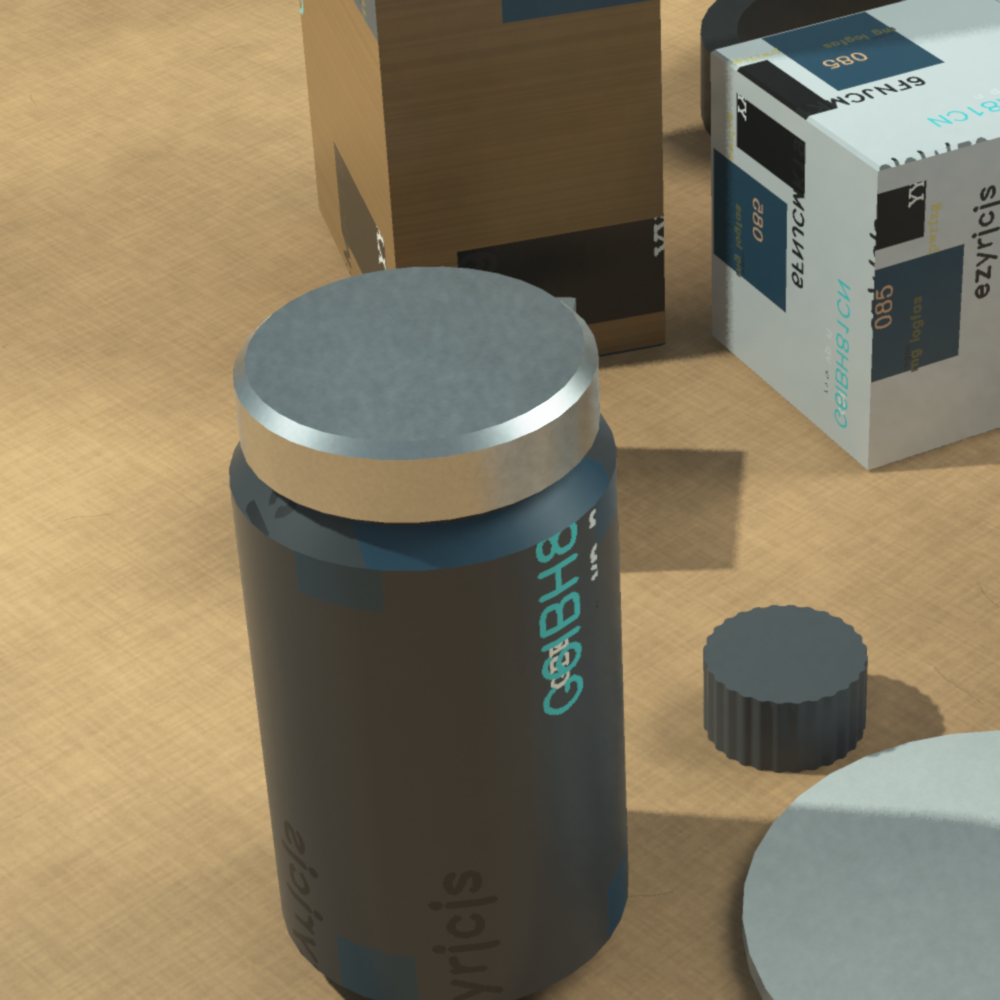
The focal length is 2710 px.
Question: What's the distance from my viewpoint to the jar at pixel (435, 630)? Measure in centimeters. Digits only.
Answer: 41

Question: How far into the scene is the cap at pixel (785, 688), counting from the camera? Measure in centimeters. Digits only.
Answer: 50

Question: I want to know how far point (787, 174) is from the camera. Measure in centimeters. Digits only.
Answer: 58

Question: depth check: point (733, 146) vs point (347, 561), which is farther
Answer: point (733, 146)

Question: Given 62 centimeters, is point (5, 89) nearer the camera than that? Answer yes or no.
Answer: No

